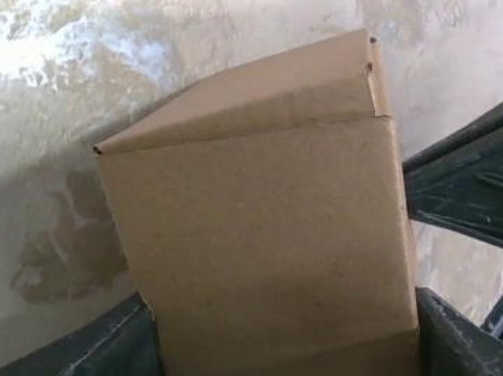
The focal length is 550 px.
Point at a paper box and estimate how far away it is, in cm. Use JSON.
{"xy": [255, 192], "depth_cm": 11.4}
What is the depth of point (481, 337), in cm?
10.4
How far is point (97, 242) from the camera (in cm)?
17.7
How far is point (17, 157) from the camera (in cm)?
15.8
